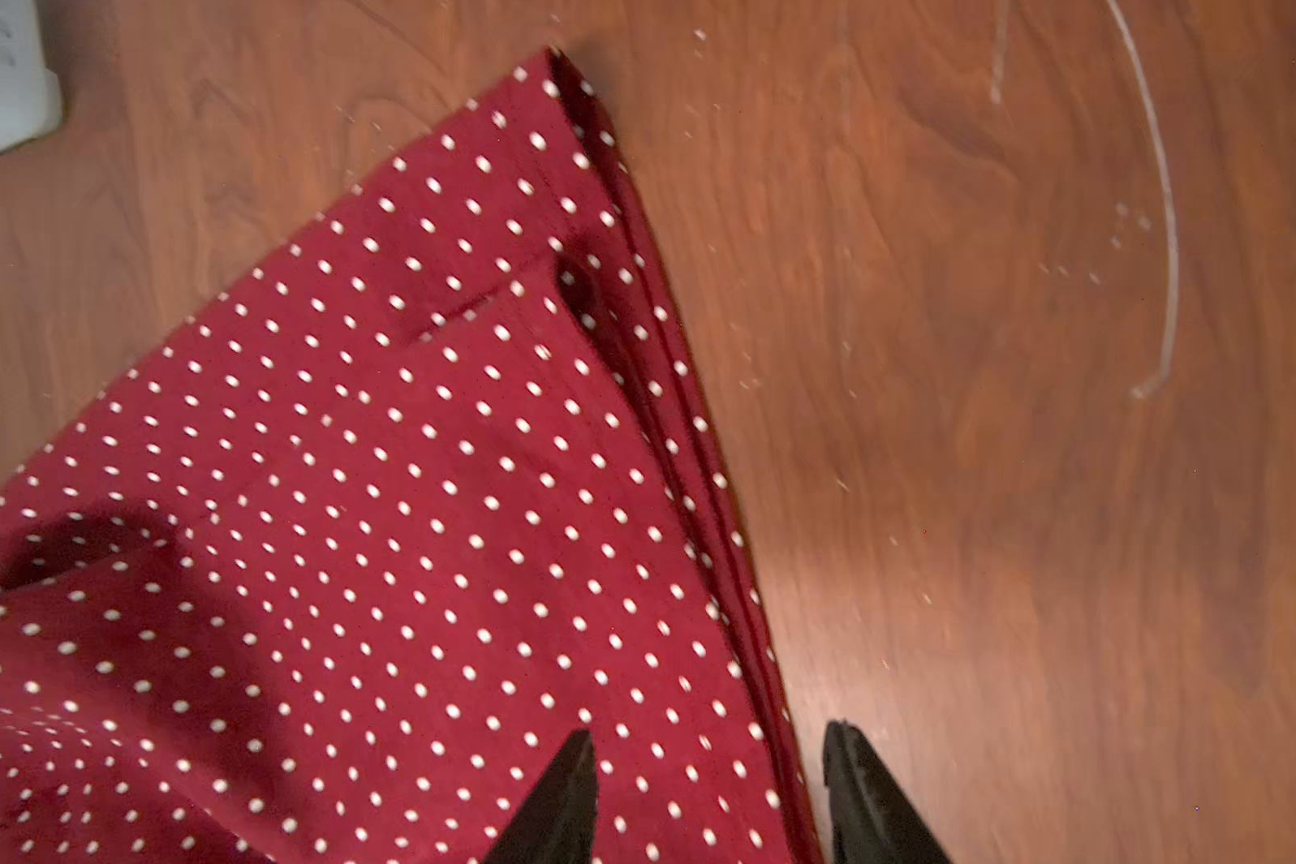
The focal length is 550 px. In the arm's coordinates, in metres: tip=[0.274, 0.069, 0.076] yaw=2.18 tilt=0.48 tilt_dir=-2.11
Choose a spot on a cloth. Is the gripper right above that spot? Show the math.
Cloth: pixel (368, 550)
Where the gripper would land: (783, 633)
Error right in the image ≈ -0.141 m
Error up in the image ≈ 0.019 m
Image right, in the arm's axes = (cos(yaw), sin(yaw)) = (cos(2.18), sin(2.18)) = (-0.572, 0.820)
Image up, in the arm's axes = (-sin(yaw), cos(yaw)) = (-0.820, -0.572)
Move = error right * image right + error up * image up = -0.141 * (-0.572, 0.820) + 0.019 * (-0.820, -0.572) = (0.065, -0.126) m
Goal = tip + move = (0.274, 0.069) + (0.065, -0.126) = (0.339, -0.057) m
Distance to move = sqrt(0.065^2 + (-0.126)^2) = 0.142 m
Lined up (within 0.02 m)? 0.142 >= 0.02, so no
